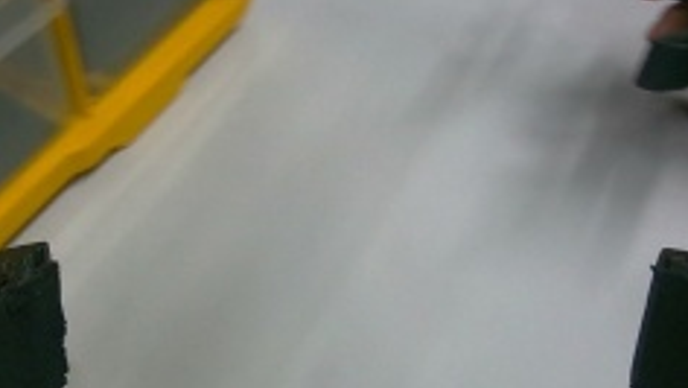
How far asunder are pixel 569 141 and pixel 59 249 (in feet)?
0.888

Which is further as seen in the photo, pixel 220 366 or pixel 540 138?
pixel 540 138

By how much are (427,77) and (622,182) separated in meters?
0.120

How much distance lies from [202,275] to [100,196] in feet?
0.216

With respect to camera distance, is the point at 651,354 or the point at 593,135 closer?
the point at 651,354

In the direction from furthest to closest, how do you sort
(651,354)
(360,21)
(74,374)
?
1. (360,21)
2. (74,374)
3. (651,354)

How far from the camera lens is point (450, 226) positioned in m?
0.314

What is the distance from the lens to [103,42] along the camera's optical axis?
287 mm

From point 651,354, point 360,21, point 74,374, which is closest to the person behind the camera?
point 651,354

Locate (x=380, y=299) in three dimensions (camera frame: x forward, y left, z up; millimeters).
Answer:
(282, -16, -47)

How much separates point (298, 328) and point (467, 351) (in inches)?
2.89

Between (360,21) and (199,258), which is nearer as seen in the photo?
(199,258)

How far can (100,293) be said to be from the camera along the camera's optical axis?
0.262 m

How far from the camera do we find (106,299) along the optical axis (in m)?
0.261

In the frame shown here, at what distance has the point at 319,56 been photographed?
378 mm

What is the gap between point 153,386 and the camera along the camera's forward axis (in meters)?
0.241

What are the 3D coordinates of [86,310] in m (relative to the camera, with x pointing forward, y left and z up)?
(0.256, 0.109, -0.049)

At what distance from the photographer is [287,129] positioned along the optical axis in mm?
338

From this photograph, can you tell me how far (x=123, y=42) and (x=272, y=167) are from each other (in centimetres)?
9.3

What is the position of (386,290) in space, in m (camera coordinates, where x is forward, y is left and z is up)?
(0.286, -0.019, -0.044)

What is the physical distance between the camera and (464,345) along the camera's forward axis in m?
0.274

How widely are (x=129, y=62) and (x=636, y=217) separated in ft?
0.874

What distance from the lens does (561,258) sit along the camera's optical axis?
12.28 inches
